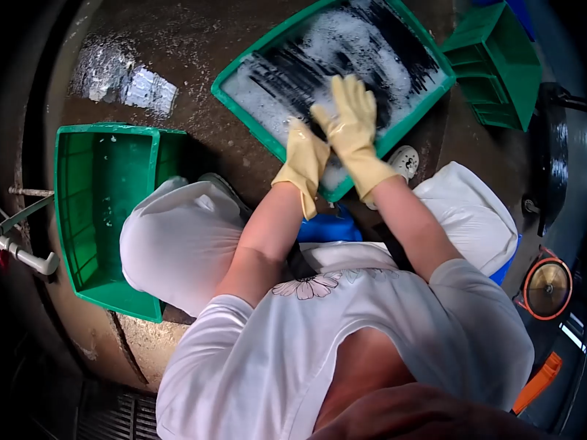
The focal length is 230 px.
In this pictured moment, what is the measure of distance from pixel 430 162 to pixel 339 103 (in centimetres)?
48.1

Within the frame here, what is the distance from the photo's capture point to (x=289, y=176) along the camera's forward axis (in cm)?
35.7

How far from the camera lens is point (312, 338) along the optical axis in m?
0.19

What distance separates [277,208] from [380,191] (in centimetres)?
18.9

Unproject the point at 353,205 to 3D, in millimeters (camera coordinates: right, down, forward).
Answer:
(189, -45, 696)

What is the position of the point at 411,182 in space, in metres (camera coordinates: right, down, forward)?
(0.420, -0.136, 0.720)

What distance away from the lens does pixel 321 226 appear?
21.31 inches

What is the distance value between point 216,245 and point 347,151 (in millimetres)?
289

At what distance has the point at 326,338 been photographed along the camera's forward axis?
0.621 feet

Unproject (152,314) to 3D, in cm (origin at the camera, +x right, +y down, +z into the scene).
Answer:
(-40.3, 26.0, 50.4)

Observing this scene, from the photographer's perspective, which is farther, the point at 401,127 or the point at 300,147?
the point at 401,127

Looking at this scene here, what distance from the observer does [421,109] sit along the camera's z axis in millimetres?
439

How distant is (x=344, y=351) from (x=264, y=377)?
8.5cm

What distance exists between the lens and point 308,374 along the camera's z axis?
0.16 meters

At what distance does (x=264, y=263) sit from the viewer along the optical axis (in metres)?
0.31

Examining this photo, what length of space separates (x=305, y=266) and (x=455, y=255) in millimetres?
238

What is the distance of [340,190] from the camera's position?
47.6 centimetres

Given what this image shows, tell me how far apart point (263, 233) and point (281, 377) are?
0.681 feet

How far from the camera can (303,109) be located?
407 mm
